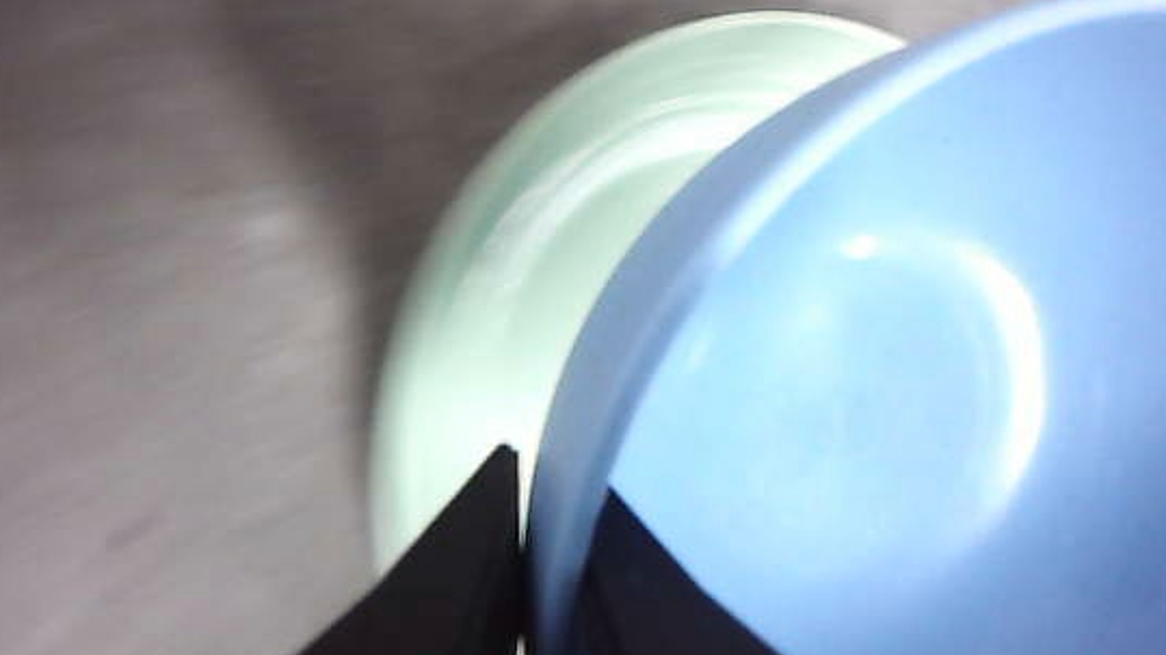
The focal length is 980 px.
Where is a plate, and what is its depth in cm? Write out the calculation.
Pixel: (524, 256)
Opposite edges: (370, 519), (759, 14)
Size in the image = √((759 - 370)² + (519 - 14)²) = 637 px
Physical size ≈ 15.2 cm
Distance = focal length × physical size / size in the image = 980 × 15.2 / 637 = 23.4 cm
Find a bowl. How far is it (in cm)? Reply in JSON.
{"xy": [911, 411], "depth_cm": 17.1}
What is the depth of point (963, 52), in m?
0.101
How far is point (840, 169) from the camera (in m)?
0.150
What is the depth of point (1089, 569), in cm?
16.6
